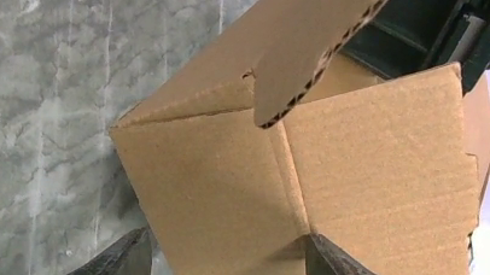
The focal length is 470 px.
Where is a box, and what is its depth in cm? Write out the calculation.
Location: (372, 163)
Edge pixels: (132, 182), (460, 87)
Size in pixels = √((460 − 132)² + (182 − 87)²) = 341 px
Real size ≈ 10.4 cm
Depth = focal length × real size / size in pixels = 470 × 10.4 / 341 = 14.3 cm
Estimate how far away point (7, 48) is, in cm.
17.5
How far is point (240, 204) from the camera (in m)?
0.154
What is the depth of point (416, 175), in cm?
13.9
